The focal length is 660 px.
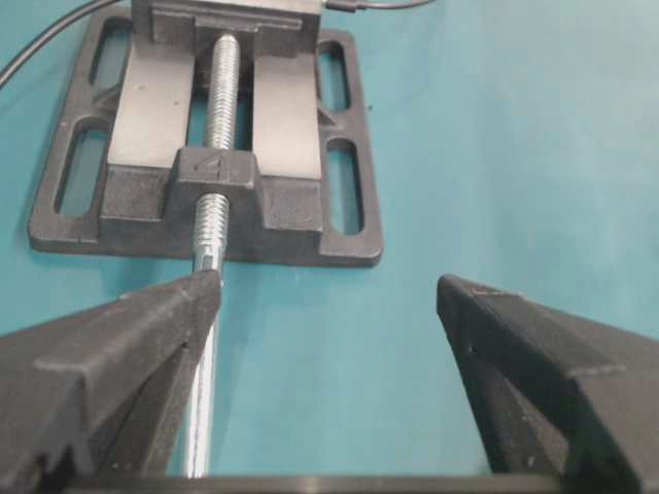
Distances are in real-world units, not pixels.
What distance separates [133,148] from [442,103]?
208 mm

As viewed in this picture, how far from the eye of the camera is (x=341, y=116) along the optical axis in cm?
39.1

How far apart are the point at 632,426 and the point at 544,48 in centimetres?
45.2

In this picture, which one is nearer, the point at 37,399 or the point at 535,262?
the point at 37,399

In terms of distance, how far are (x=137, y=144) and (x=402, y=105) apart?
178mm

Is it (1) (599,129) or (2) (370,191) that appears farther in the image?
(1) (599,129)

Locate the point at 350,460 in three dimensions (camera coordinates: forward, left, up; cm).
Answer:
(27.3, -1.4, -9.1)

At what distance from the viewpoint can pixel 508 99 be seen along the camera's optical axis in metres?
0.442

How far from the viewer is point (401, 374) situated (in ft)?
0.989

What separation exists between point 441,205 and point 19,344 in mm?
297

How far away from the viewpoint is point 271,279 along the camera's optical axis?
1.054 feet

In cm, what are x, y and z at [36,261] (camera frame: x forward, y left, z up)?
(30.5, 13.1, -0.9)

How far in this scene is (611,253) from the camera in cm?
37.0

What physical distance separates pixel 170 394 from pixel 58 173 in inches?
8.87

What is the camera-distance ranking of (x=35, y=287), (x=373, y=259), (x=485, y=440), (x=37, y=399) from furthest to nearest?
1. (x=373, y=259)
2. (x=35, y=287)
3. (x=485, y=440)
4. (x=37, y=399)

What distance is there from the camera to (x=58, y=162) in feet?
1.084

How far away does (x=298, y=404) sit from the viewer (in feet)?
0.932

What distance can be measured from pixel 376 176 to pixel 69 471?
1.004 feet

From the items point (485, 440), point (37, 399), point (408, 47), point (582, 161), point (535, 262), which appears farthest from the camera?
point (408, 47)

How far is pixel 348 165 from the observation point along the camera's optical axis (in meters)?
0.379

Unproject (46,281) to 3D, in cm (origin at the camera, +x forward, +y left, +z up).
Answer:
(29.9, 12.4, -1.8)

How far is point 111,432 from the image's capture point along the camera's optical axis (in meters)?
0.126

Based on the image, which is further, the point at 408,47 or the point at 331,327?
the point at 408,47
